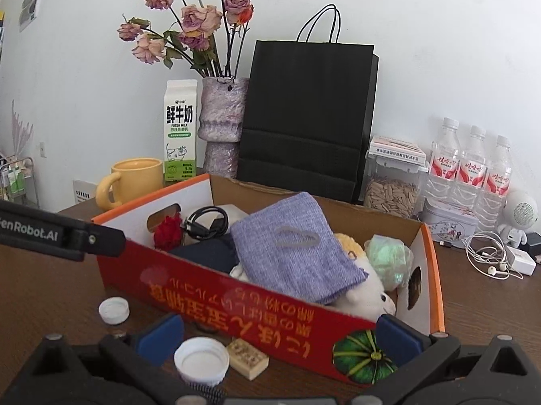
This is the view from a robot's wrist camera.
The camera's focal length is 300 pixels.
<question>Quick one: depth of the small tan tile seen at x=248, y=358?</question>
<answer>218 mm</answer>
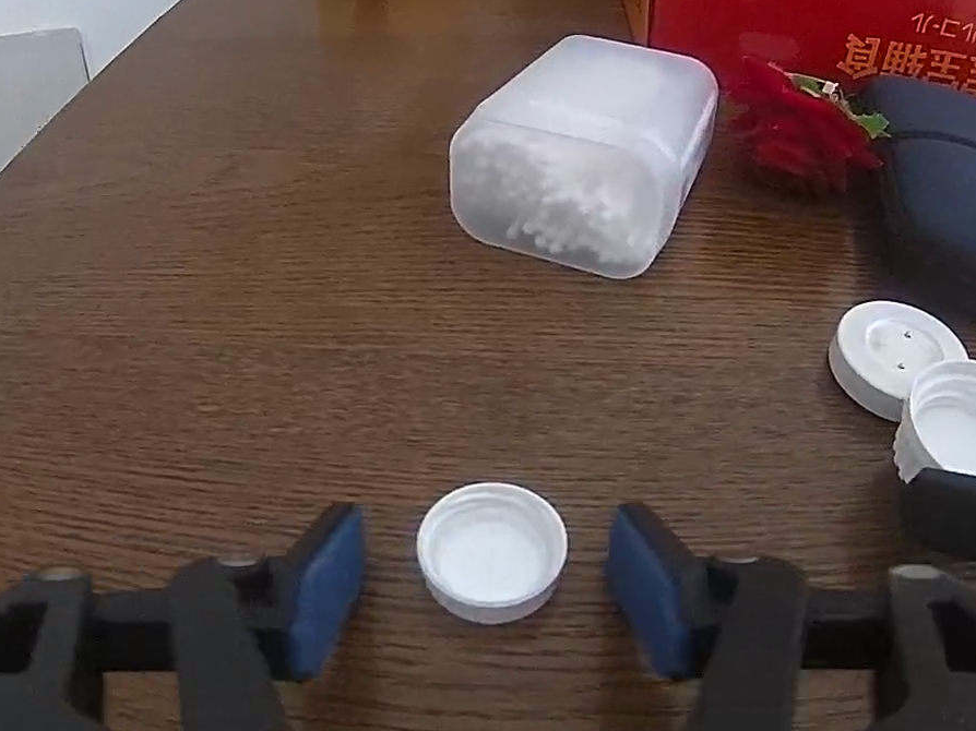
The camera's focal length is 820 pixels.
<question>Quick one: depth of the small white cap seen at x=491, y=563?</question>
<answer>157 mm</answer>
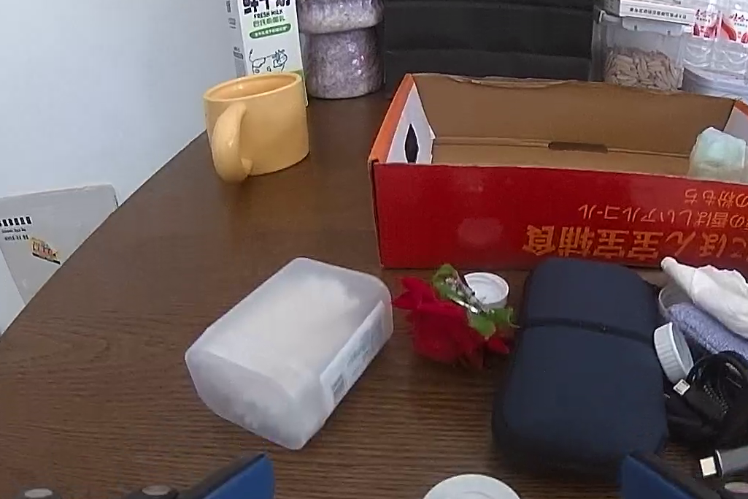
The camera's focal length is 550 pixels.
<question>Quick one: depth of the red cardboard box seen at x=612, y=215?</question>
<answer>303 mm</answer>
